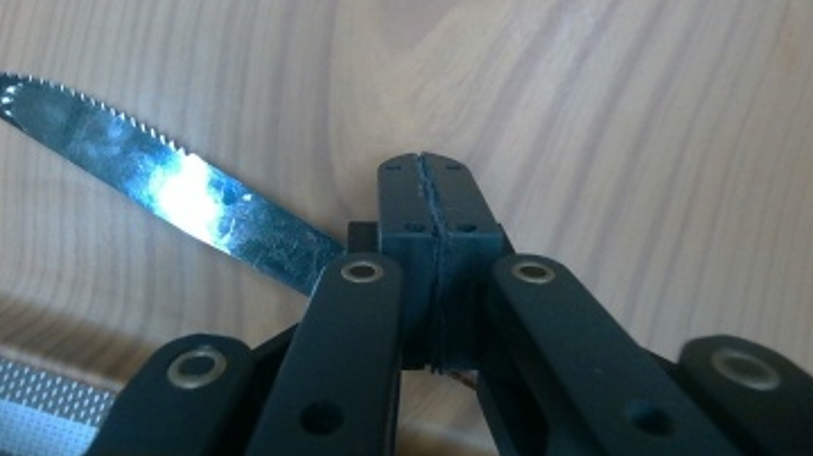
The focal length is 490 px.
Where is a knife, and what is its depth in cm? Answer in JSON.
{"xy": [147, 174], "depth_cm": 10.7}
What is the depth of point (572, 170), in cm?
11.2
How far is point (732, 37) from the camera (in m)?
0.113
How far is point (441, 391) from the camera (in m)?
0.111
